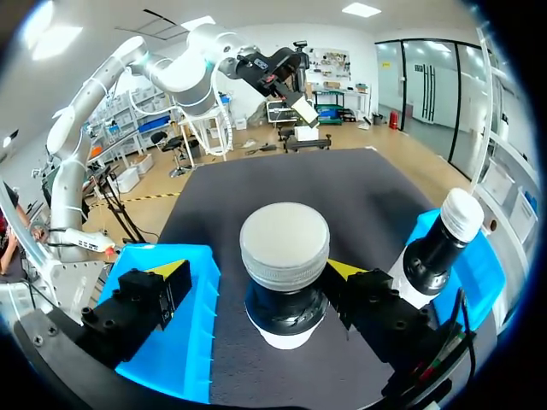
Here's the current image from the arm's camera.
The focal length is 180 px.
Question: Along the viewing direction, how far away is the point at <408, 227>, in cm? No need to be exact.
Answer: That's 29 centimeters.

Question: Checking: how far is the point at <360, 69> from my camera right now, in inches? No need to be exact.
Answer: It's about 128 inches away.

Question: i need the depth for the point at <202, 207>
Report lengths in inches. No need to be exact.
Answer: About 17 inches.

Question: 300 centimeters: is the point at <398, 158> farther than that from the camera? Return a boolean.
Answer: False

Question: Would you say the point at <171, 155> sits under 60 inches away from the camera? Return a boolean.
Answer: False

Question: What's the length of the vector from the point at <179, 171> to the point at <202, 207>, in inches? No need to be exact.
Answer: Just about 87 inches.

